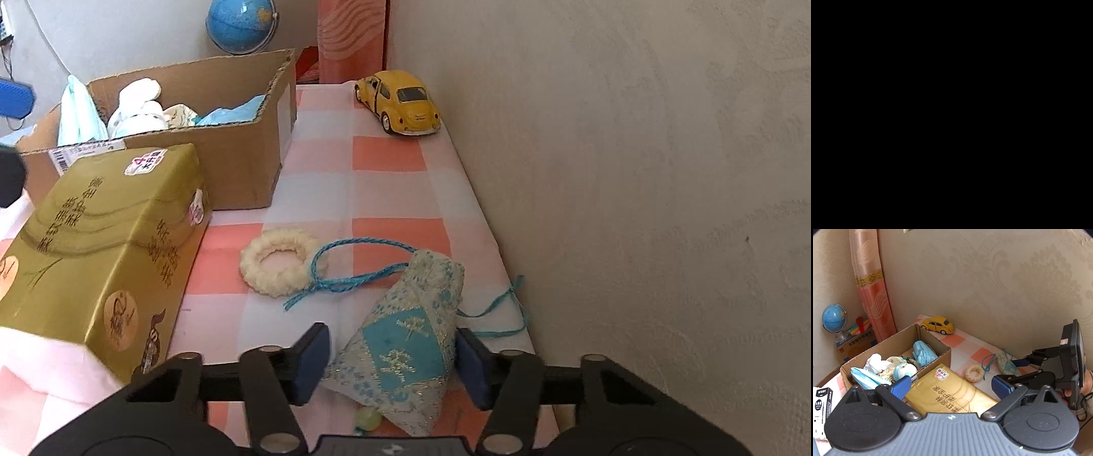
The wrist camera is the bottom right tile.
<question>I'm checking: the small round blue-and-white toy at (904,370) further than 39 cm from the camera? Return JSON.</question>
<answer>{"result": false}</answer>
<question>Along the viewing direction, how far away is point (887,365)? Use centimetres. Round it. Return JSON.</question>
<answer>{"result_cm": 27}</answer>
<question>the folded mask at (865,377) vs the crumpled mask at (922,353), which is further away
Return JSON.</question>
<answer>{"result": "crumpled mask"}</answer>
